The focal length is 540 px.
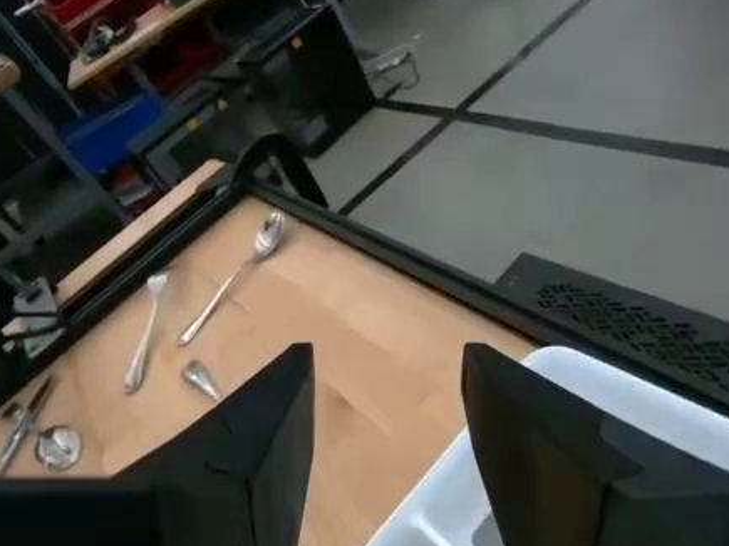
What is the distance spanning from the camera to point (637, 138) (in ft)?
5.683

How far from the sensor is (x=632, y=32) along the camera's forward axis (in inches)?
85.53

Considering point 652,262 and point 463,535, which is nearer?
point 463,535

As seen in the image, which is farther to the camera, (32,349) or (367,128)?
(367,128)

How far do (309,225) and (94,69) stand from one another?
250.4 cm

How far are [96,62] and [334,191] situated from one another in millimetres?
1398

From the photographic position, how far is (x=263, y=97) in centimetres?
249.3

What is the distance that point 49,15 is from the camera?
2888mm

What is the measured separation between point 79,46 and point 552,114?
2.579 m

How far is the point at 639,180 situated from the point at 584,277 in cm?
104.0

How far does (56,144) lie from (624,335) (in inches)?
95.69

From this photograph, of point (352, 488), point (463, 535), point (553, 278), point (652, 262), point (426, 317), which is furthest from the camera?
point (652, 262)

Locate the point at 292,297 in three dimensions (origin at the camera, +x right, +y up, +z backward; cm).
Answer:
(-7.1, -2.4, -52.3)

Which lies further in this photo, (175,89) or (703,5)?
(175,89)

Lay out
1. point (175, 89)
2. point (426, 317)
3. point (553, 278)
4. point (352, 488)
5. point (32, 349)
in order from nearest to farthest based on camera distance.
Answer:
point (352, 488), point (426, 317), point (32, 349), point (553, 278), point (175, 89)

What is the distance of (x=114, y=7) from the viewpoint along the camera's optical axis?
296.7cm

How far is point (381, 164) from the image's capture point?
7.478 feet

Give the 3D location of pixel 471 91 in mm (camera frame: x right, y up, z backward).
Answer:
(464, 793, -2378)

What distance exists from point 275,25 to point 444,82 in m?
0.854

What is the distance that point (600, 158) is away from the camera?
174.3 centimetres

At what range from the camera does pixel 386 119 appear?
8.327ft

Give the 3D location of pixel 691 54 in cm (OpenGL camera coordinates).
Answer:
(113.0, 75.8, -191.2)

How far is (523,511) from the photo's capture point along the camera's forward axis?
0.262 feet
